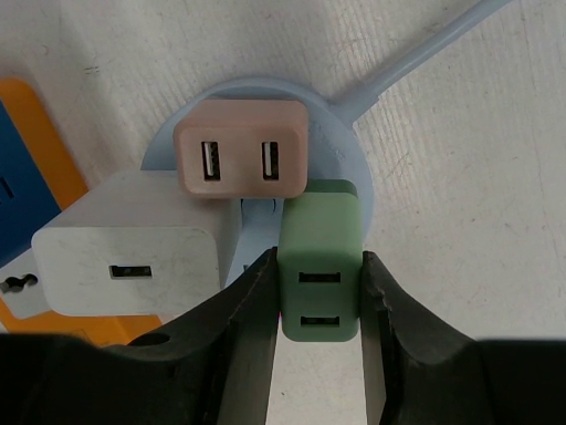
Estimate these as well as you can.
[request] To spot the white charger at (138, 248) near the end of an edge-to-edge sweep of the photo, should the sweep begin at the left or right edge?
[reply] right
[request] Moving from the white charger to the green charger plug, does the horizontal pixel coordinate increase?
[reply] yes
